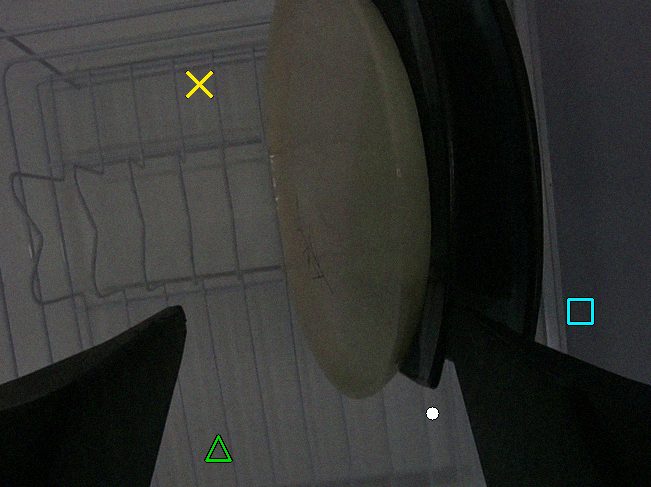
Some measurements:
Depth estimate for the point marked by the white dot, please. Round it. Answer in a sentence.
It's 0.35 m away.
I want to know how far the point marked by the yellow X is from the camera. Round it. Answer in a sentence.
I'd estimate 0.34 m.
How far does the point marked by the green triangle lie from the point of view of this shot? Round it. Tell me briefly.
0.36 m.
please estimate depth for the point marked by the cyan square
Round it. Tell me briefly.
Roughly 0.35 m from the viewpoint.
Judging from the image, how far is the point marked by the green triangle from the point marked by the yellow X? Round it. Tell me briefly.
~0.29 m
